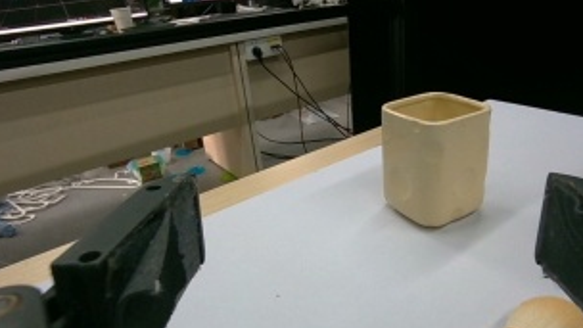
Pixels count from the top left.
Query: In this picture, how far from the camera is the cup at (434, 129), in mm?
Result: 355
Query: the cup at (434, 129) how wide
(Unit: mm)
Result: 99
